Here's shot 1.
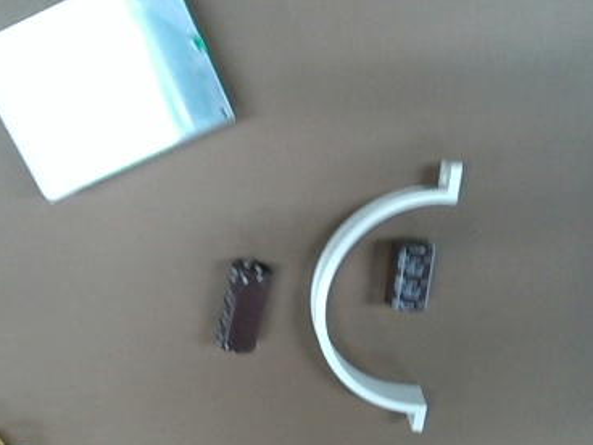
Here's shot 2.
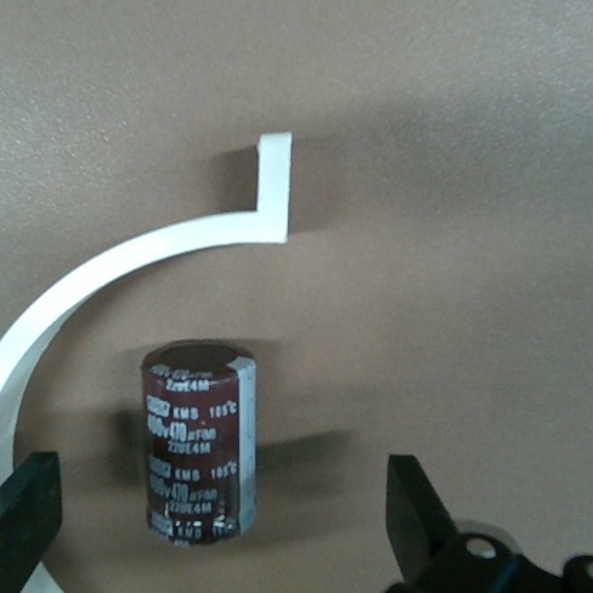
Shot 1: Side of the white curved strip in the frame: right.
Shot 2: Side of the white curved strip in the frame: left.
